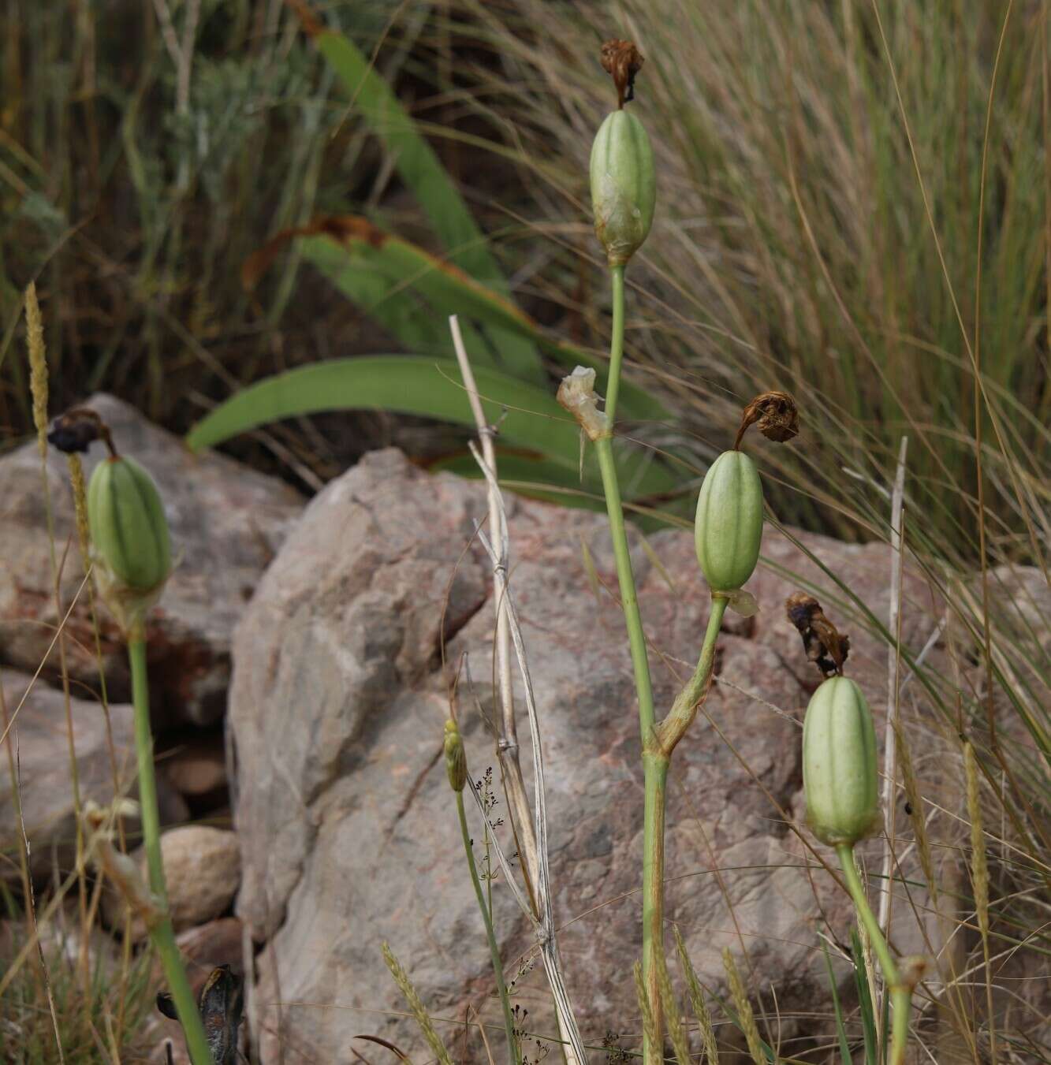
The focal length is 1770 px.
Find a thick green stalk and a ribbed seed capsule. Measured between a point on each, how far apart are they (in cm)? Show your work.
Thick green stalk: pixel (627, 588), depth ≈ 57.0 cm
Ribbed seed capsule: pixel (839, 764), depth ≈ 51.9 cm
Difference in the image plane ≈ 7.7 cm
Depth difference = 57.0 − 51.9 = 5.1 cm
Distance = √(difference in the image plane² + depth difference²) = √(7.7² + 5.1²) = 9.2 cm
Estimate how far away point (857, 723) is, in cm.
52.1
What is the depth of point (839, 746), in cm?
52.0
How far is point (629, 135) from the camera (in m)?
0.596
